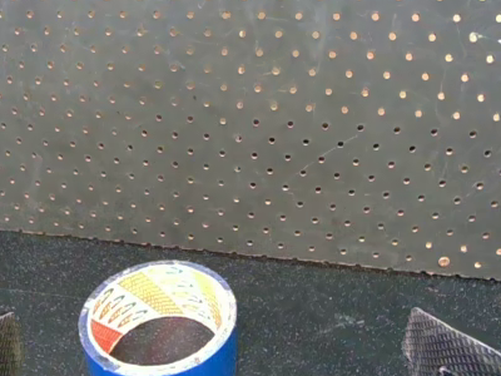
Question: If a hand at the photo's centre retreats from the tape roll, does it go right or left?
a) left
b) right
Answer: b

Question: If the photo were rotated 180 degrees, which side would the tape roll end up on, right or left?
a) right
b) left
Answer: a

